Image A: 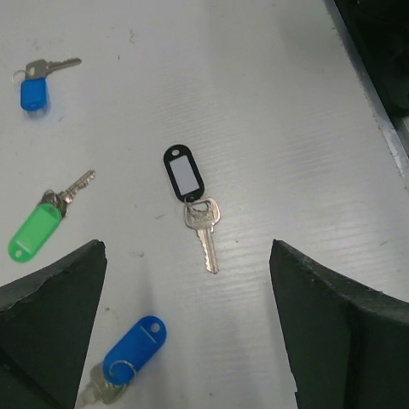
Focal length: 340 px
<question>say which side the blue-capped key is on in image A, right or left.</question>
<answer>left</answer>
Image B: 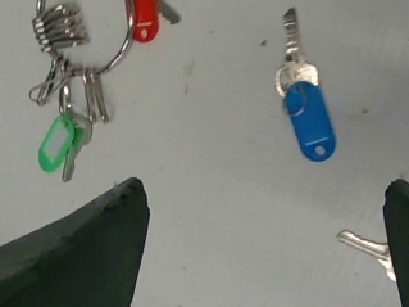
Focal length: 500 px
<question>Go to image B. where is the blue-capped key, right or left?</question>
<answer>right</answer>
